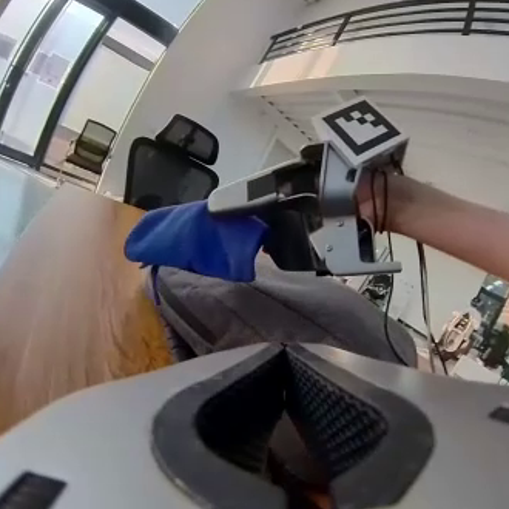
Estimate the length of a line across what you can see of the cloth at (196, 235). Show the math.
Physical size ≈ 7.0 cm
Edges: (190, 269), (203, 201)
Apparent size = √((203 - 190)² + (269 - 201)²) = 69 px
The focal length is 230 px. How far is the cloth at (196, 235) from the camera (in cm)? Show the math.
Depth = focal length × physical size / apparent size = 230 × 7.0 / 69 = 23.3 cm
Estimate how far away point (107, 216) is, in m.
0.534
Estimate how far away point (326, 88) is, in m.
2.288
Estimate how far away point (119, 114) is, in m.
2.848
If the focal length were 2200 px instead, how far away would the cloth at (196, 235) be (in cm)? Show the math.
Depth = focal length × physical size / apparent size = 2200 × 7.0 / 69 = 223.2 cm
